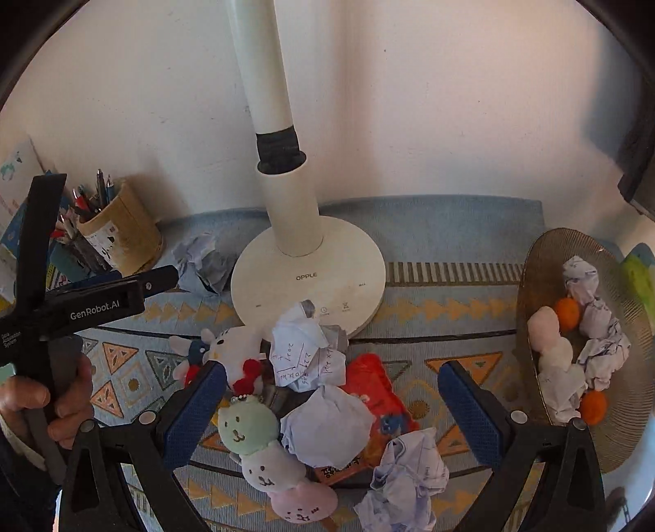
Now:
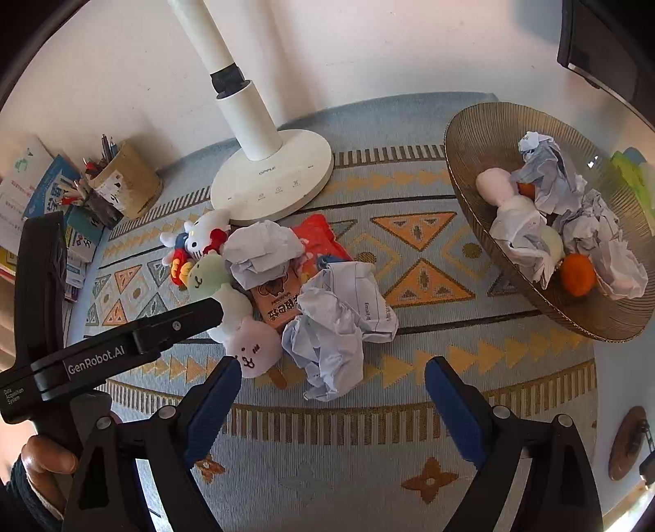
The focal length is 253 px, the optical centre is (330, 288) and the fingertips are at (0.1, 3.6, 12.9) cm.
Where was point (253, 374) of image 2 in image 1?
[305, 522]
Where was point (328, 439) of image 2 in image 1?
out of view
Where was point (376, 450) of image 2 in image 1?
out of view
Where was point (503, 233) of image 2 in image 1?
[551, 398]
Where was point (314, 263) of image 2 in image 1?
[378, 427]
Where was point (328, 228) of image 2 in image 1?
[383, 373]
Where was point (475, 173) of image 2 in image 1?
[528, 313]
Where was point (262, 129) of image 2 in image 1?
[304, 219]
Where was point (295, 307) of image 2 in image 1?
[352, 466]
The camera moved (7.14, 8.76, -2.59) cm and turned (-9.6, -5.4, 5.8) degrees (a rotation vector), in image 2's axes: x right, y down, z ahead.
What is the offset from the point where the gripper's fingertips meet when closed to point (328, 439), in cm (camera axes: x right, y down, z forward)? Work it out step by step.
In image 1: out of view, so can't triangulate
Estimated depth: about 17.2 cm
Right of the camera: about -0.2 cm
Down from the camera: about 11.8 cm
From the fingertips = (right, down, depth) - fingertips = (-0.2, 11.8, 17.2) - (0.1, 3.6, 12.9) = (-0.3, 8.2, 4.3) cm
Is that point where the fingertips would close? no
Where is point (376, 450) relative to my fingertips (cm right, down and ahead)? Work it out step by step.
In image 1: out of view, so can't triangulate
Estimated depth: about 16.2 cm
Right of the camera: about 3.5 cm
Down from the camera: about 12.4 cm
From the fingertips = (right, down, depth) - fingertips = (3.5, 12.4, 16.2) - (0.1, 3.6, 12.9) = (3.4, 8.8, 3.3) cm
Is that point where the fingertips would close? no
